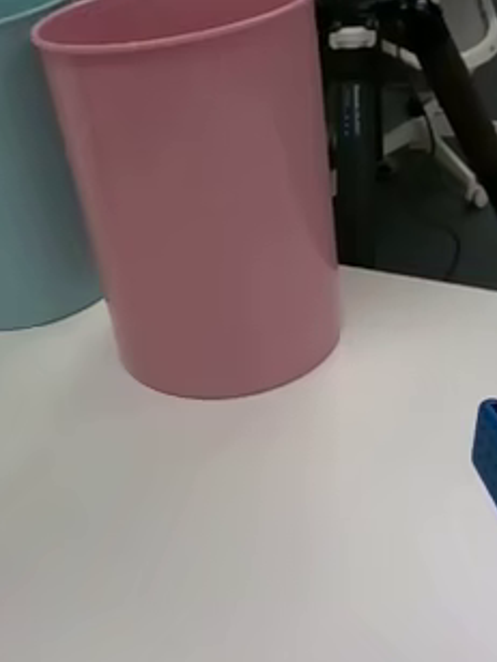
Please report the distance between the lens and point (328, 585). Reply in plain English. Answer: The distance from the camera to point (328, 585) is 39.7 cm.
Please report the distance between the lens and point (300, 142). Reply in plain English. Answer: The distance from the camera to point (300, 142) is 45.3 cm.
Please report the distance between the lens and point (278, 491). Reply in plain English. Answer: The distance from the camera to point (278, 491) is 44.7 cm.
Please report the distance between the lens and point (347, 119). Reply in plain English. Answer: The distance from the camera to point (347, 119) is 79.4 cm.
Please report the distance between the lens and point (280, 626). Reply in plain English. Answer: The distance from the camera to point (280, 626) is 38.4 cm.
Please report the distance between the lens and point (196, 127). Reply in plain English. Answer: The distance from the camera to point (196, 127) is 42.0 cm.
